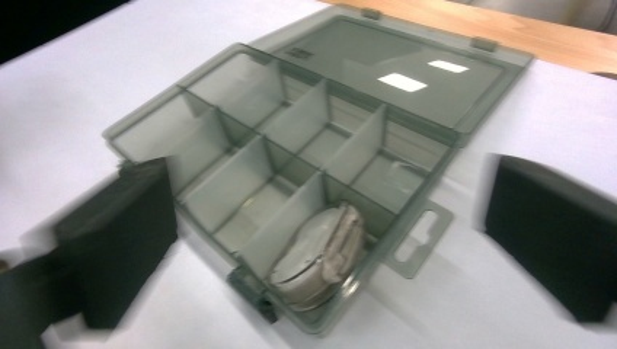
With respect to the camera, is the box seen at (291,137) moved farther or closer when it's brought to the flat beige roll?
closer
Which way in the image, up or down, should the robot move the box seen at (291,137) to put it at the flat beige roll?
down
